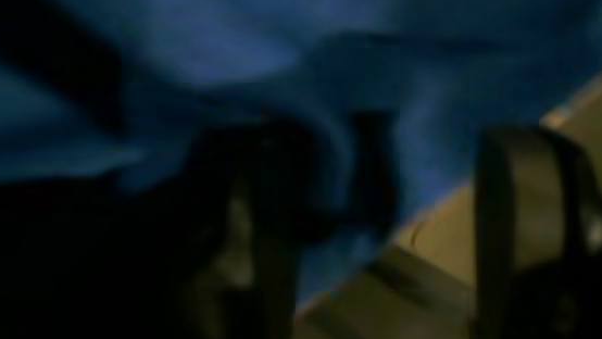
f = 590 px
The point at column 416, row 62 is at a depth of 14.4 cm.
The camera is separated from the point at column 416, row 199 by 15.8 cm.
In this photo, of the point at column 348, row 338 and the point at column 220, row 59, the more distant one is the point at column 348, row 338.
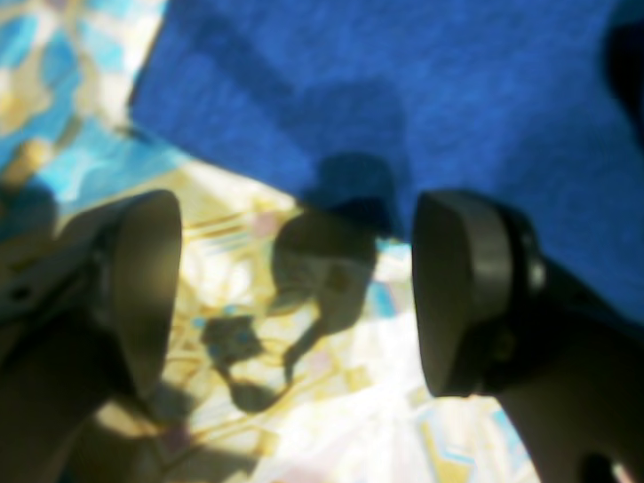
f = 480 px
The point at column 295, row 82 is at a depth of 13.2 cm.
The camera is separated from the point at column 258, row 315 by 13.4 cm.
In this photo, of the point at column 6, row 430 and the point at column 298, row 83, the more distant one is the point at column 298, row 83.
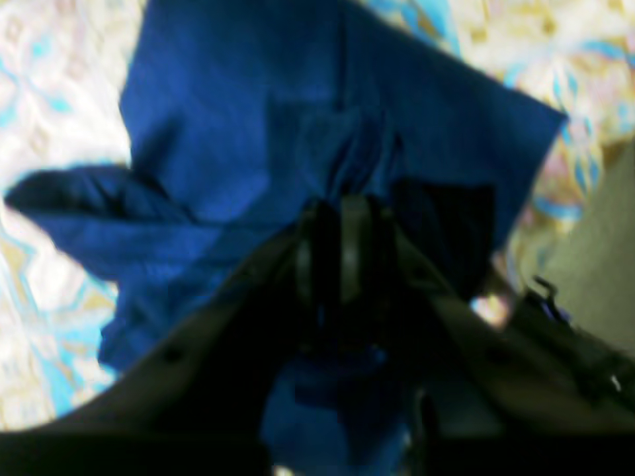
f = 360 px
The point at column 617, row 71 is at a depth of 17.1 cm.
The camera is separated from the point at column 327, row 34 by 16.8 cm.
